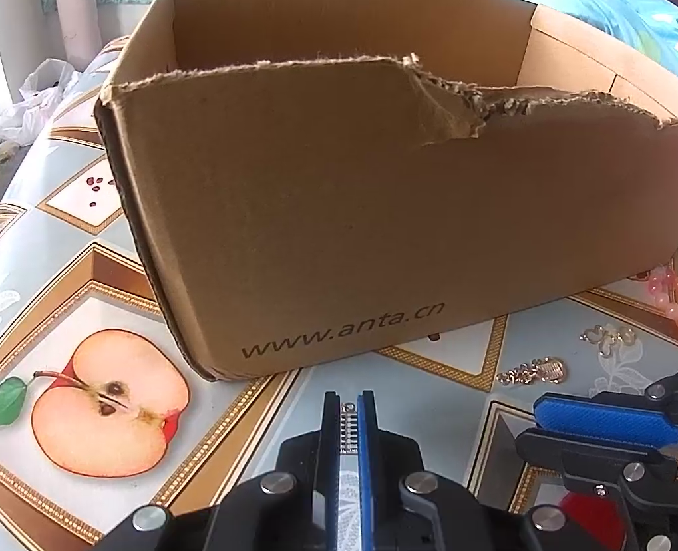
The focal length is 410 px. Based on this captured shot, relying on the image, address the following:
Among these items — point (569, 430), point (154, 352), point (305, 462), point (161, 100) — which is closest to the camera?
point (161, 100)

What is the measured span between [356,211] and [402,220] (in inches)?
0.58

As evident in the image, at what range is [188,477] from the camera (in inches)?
4.79

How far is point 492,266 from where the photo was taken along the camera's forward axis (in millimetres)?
142

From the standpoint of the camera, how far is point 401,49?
285 millimetres

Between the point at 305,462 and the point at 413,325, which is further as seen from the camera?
the point at 413,325

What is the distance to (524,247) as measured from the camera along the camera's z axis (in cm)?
13.9

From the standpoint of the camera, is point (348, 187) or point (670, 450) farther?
point (670, 450)

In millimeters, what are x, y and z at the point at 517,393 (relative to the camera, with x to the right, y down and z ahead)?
(74, 48, 152)

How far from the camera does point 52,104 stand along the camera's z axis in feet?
3.857

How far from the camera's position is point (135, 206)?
0.266ft

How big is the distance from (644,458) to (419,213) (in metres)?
0.104

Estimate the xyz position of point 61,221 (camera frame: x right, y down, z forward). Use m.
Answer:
(-0.164, -0.035, 0.201)

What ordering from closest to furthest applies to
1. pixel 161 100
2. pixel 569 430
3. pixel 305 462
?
pixel 161 100, pixel 305 462, pixel 569 430

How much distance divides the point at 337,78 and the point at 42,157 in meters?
0.298

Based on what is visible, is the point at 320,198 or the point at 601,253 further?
the point at 601,253

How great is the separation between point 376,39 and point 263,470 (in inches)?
11.46

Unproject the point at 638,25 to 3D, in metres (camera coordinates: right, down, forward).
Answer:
(0.417, -0.367, 0.380)

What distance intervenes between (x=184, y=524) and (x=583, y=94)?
0.470ft

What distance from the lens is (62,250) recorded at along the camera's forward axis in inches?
7.32

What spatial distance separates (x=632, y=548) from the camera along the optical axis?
0.068 meters

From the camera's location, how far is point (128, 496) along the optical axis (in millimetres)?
113

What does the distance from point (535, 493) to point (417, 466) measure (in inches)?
3.01
